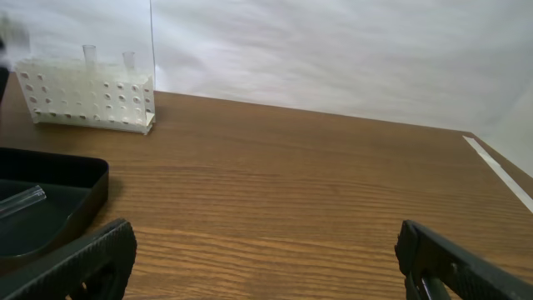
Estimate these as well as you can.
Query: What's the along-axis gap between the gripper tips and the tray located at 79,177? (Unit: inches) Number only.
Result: 6.6
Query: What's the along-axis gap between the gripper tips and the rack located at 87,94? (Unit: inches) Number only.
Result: 12.0
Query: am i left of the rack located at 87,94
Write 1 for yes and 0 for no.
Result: 0
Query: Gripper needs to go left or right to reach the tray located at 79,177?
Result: left
